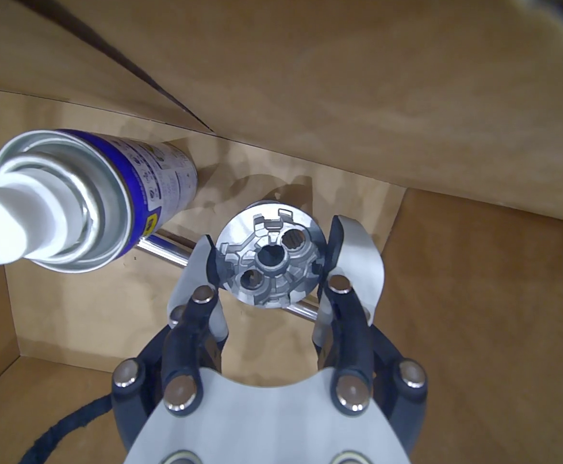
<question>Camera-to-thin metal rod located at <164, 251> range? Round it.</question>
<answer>0.16 metres</answer>
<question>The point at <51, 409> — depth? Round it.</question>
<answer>0.16 metres</answer>
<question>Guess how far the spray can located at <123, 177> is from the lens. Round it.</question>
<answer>0.07 metres</answer>
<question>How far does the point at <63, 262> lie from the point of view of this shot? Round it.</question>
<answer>0.07 metres</answer>
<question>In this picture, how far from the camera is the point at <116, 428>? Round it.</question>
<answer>0.16 metres</answer>
